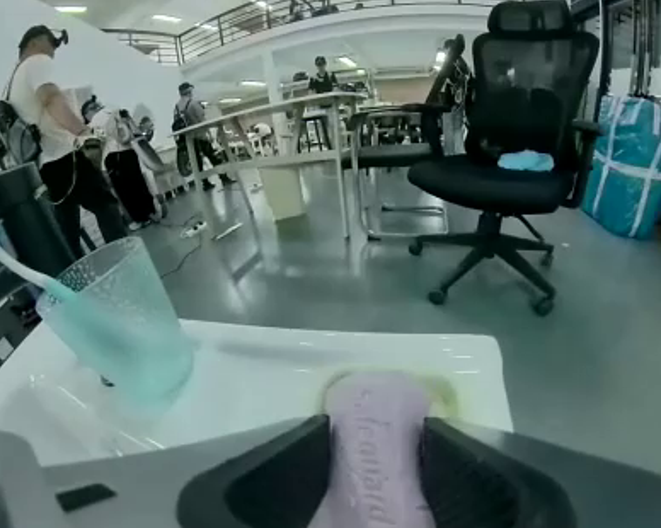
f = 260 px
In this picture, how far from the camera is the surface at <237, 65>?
Approx. 431.9 centimetres.

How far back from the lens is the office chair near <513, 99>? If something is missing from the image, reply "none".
Approx. 75.8 centimetres.

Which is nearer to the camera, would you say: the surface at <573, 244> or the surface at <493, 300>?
The surface at <493, 300>.

